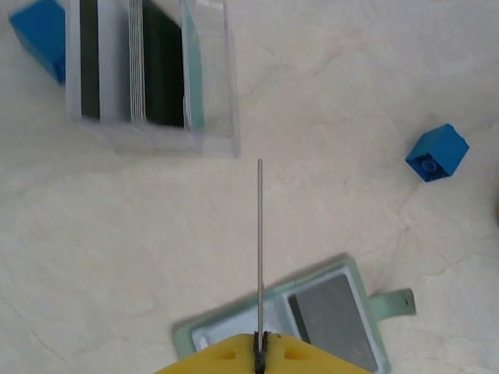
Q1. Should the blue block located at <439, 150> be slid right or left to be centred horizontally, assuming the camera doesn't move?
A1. left

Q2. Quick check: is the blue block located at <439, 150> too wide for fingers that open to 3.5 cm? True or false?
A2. true

